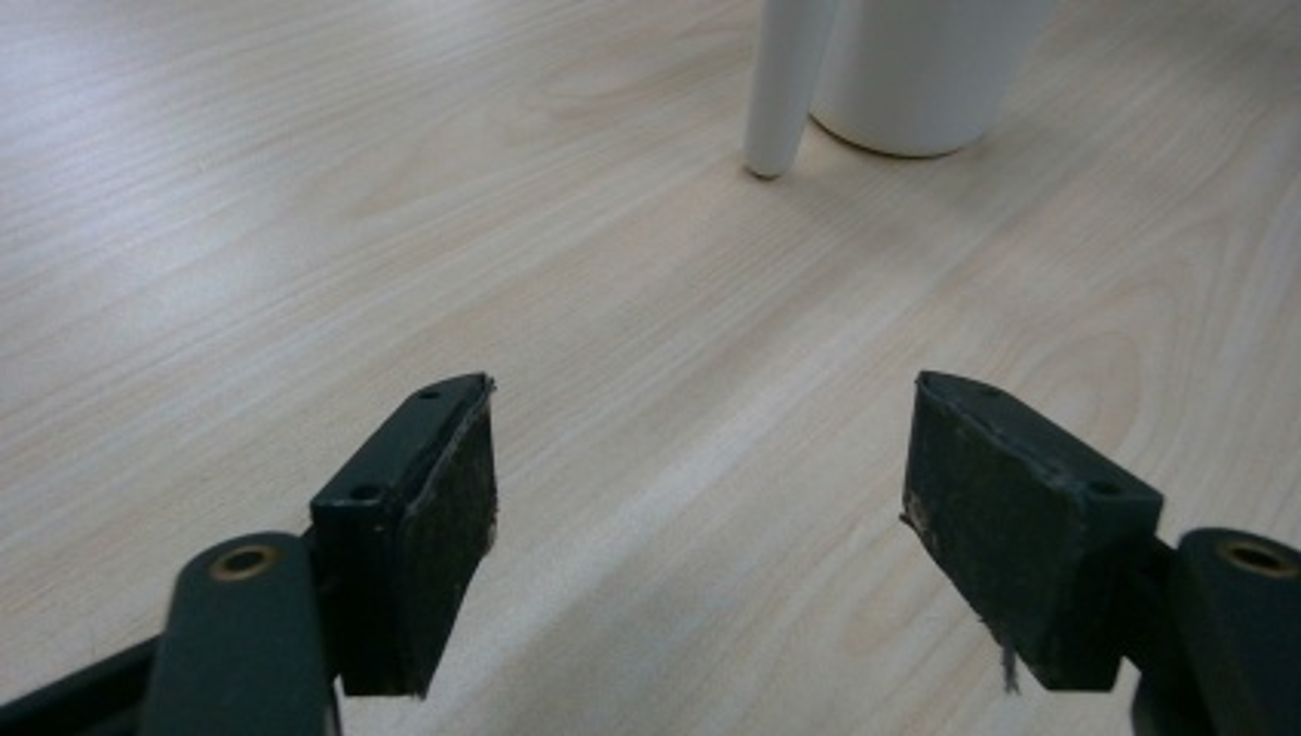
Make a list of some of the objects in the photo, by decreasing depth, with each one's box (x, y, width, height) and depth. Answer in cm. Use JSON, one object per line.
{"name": "white cup", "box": [746, 0, 310, 178], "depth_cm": 20.7}
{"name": "white cylindrical stick", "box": [743, 0, 95, 178], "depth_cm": 19.2}

